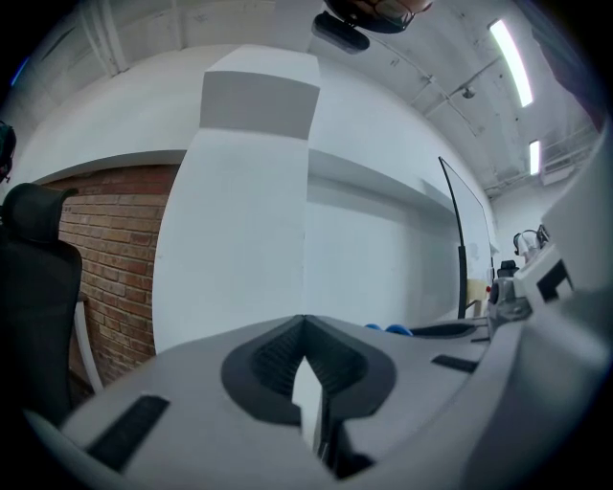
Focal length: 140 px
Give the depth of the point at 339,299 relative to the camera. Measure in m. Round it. 0.60 m
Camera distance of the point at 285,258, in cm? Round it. 37 cm
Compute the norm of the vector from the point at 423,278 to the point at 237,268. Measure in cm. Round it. 110 cm
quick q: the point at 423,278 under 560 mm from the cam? No
